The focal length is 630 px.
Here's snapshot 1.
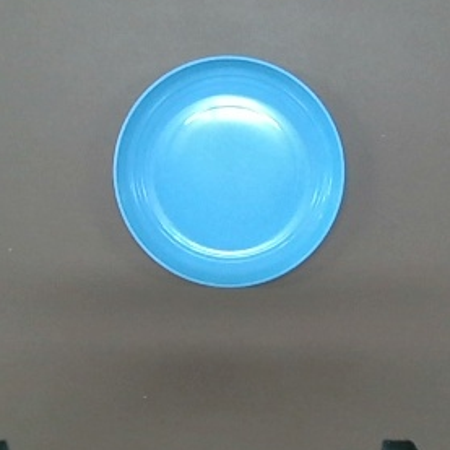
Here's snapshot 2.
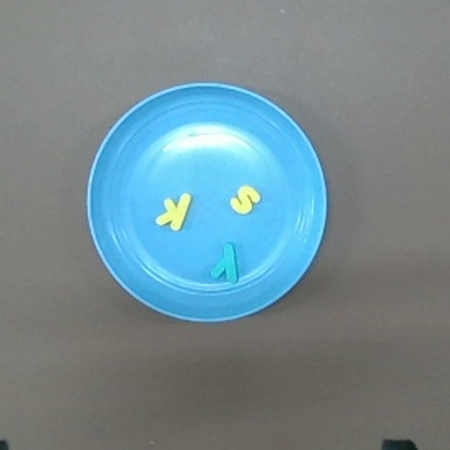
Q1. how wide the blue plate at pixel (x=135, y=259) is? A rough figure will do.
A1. 8 inches.

